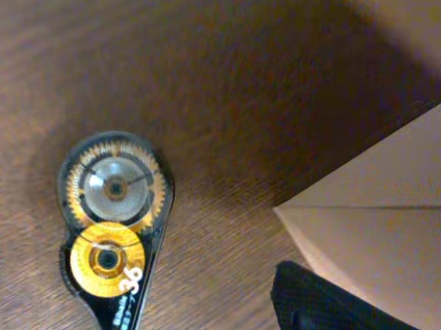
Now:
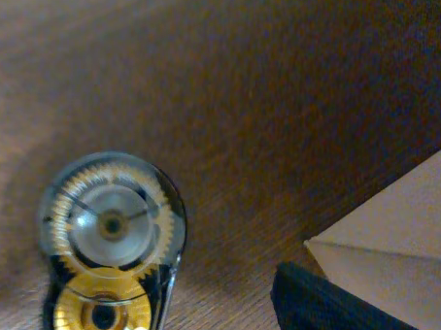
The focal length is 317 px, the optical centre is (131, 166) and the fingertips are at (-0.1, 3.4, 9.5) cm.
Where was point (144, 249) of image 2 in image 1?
[141, 208]
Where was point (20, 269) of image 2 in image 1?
[42, 224]
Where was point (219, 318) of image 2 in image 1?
[201, 267]
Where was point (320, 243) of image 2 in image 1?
[288, 207]
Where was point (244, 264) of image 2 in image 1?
[223, 224]
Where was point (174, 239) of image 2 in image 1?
[165, 202]
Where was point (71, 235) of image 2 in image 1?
[83, 197]
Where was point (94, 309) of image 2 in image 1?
[100, 253]
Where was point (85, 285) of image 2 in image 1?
[94, 235]
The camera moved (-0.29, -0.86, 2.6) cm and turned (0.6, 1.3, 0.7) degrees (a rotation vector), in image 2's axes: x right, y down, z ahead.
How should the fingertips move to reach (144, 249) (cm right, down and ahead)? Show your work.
Same point in image 1: (141, 208)
Lens distortion: small
Corrected for the turn = (141, 208) rotated by (-0.6, -1.3, -0.7) degrees = (134, 211)
Shift in y = 211 - 249 = -38 px
Pixels from centre = 211 - 166 = 45 px
Depth = (focal length × move down - pixels from centre × move ahead) / shift = (317 × (-0.86) - 45 × 2.6) / (-38) = (-272.62 - 117) / (-38) = -389.62 / (-38) = 10.3 cm
Right of the camera = (x - centre x) × depth / focal length = (144 - 131) × 10.3 / 317 = 0.4 cm
Down from the camera = (y - centre y) × depth / focal length = (249 - 166) × 10.3 / 317 = 2.7 cm
From the fingertips = (right, down, depth) - fingertips = (0.4, 2.7, 10.3) - (-0.1, 3.4, 9.5) = (0.5, -0.7, 0.8) cm
Is that point where the fingertips would close? maybe
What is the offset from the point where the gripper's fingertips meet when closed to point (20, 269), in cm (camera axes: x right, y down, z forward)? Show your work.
Same point in image 1: (42, 224)
Lens distortion: small
Corrected for the turn = (42, 224) rotated by (-0.6, -1.3, -0.7) degrees = (35, 229)
Shift in y = 229 - 269 = -40 px
Pixels from centre = 229 - 166 = 63 px
Depth = (focal length × move down - pixels from centre × move ahead) / shift = (317 × (-0.86) - 63 × 2.6) / (-40) = (-272.62 - 163.8) / (-40) = -436.42 / (-40) = 10.9 cm
Right of the camera = (x - centre x) × depth / focal length = (20 - 131) × 10.9 / 317 = -3.8 cm
Down from the camera = (y - centre y) × depth / focal length = (269 - 166) × 10.9 / 317 = 3.5 cm
From the fingertips = (right, down, depth) - fingertips = (-3.8, 3.5, 10.9) - (-0.1, 3.4, 9.5) = (-3.7, 0.1, 1.4) cm
Is that point where the fingertips would close? maybe
